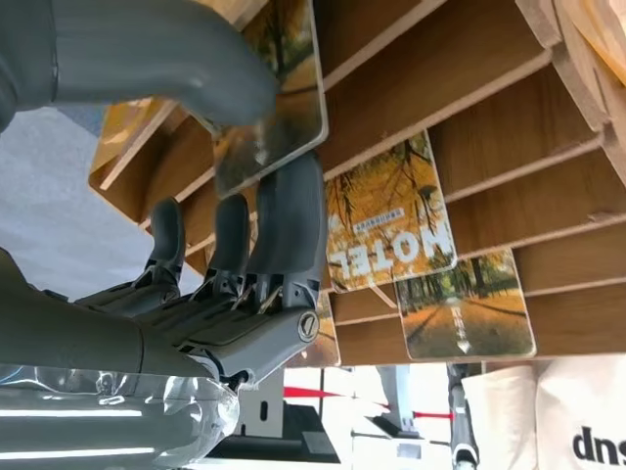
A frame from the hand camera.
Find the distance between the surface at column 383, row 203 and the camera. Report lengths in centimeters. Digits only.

16.5

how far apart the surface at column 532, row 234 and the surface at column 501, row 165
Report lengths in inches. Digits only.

1.2

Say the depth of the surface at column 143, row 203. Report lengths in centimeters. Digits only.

23.5

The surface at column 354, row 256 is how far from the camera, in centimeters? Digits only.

17.5

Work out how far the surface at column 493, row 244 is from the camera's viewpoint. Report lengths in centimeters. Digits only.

16.1

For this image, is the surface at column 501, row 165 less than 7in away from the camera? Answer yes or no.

Yes.

